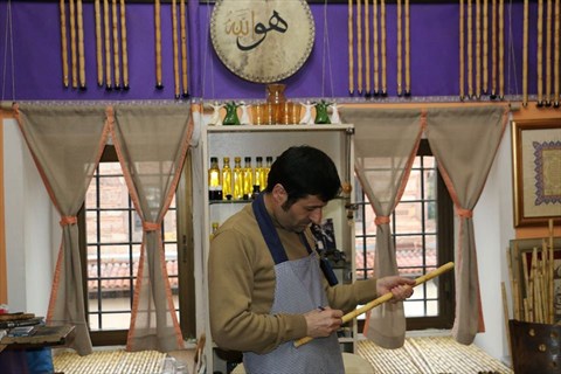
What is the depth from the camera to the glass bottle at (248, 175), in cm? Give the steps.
Opposite edges: (248, 156), (248, 199)
Physical span across the line of sight ≈ 27.1 cm
Span in pixels = 199 - 156 = 43 px
Focal length ≈ 670 px
Depth = focal length * physical span / span in pixels = 670 * 27.1 / 43 = 422.3 cm
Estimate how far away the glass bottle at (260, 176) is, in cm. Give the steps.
Opposite edges: (260, 156), (258, 191)
Physical span across the line of sight ≈ 21.9 cm
Span in pixels = sqrt((260 - 258)^2 + (191 - 156)^2) = 35 px
Depth = focal length * physical span / span in pixels = 670 * 21.9 / 35 = 419.2 cm
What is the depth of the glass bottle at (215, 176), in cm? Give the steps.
Opposite edges: (213, 156), (215, 200)
Physical span across the line of sight ≈ 27.3 cm
Span in pixels = sqrt((215 - 213)^2 + (200 - 156)^2) = 44 px
Depth = focal length * physical span / span in pixels = 670 * 27.3 / 44 = 415.7 cm
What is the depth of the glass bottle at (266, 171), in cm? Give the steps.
Opposite edges: (271, 156), (262, 190)
Physical span across the line of sight ≈ 22.1 cm
Span in pixels = sqrt((271 - 262)^2 + (190 - 156)^2) = 35 px
Depth = focal length * physical span / span in pixels = 670 * 22.1 / 35 = 423.1 cm
